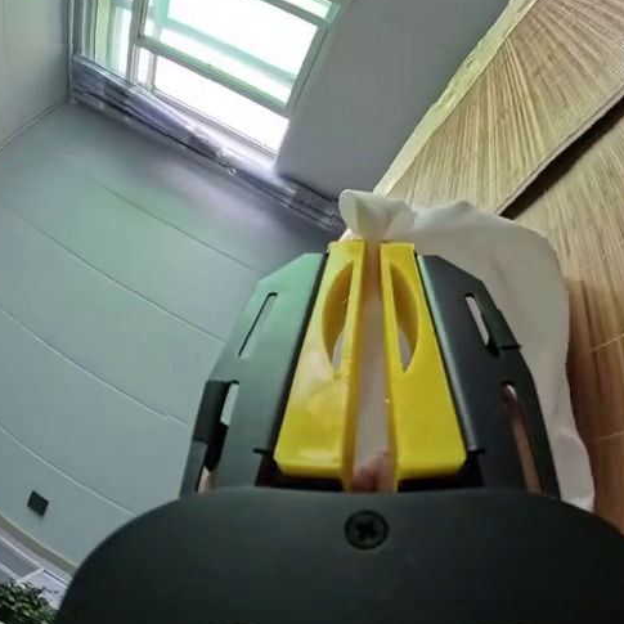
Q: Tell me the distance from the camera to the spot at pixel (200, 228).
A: The camera depth at the spot at pixel (200, 228) is 236.7 cm.
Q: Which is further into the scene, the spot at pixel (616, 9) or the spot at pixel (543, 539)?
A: Between the spot at pixel (543, 539) and the spot at pixel (616, 9), the one that lies farther from the camera is the spot at pixel (616, 9).
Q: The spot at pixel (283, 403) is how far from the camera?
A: From the lens, the spot at pixel (283, 403) is about 7.5 cm away.
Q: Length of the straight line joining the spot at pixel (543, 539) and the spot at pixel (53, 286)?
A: From the spot at pixel (543, 539) to the spot at pixel (53, 286) it is 245.3 cm.
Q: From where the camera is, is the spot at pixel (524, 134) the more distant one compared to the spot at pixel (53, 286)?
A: No.
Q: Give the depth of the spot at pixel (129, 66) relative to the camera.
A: From the lens, the spot at pixel (129, 66) is about 216.2 cm away.
